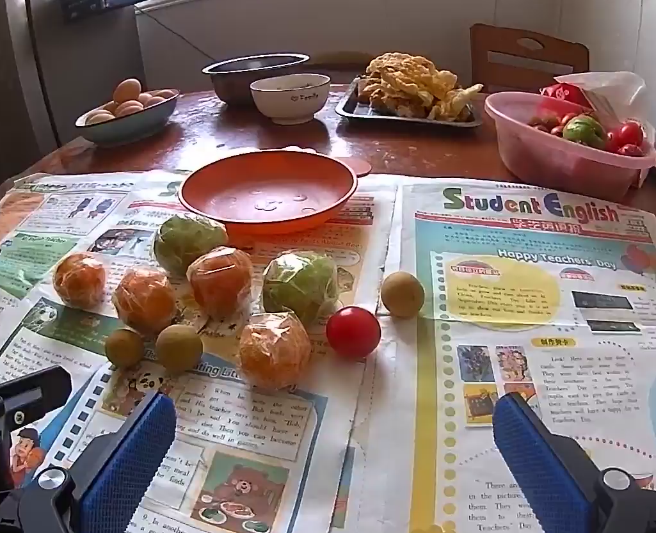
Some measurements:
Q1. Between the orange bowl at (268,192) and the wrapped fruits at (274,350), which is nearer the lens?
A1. The wrapped fruits is closest.

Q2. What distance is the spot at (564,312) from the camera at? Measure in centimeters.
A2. 22.9 centimeters or so.

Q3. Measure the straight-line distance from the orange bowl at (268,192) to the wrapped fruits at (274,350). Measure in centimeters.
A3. Around 21.2 centimeters.

